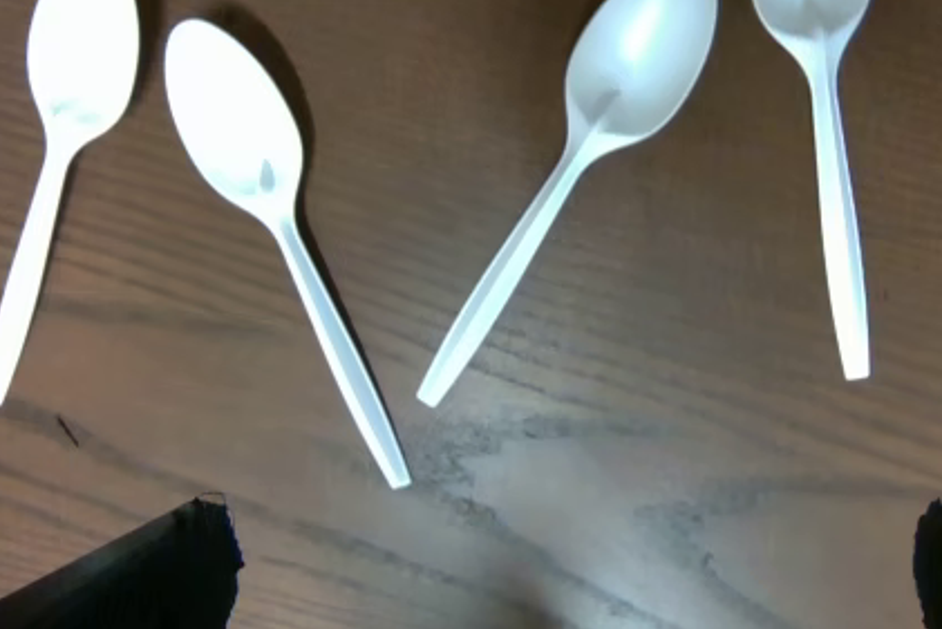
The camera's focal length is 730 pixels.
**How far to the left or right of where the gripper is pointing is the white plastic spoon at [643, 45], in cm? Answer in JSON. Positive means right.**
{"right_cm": 2.4}

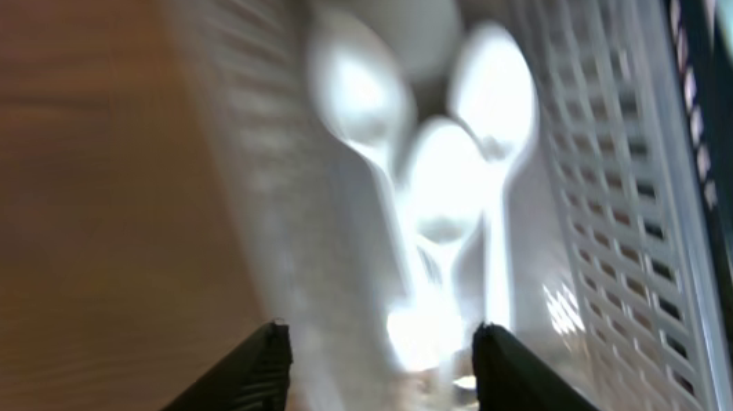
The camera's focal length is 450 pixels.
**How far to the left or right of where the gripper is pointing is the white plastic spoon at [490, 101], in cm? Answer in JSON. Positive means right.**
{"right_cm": 5.2}

